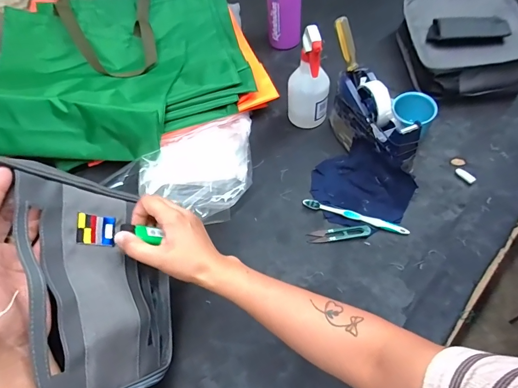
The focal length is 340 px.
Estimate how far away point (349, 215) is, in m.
0.567
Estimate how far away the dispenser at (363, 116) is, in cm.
60.5
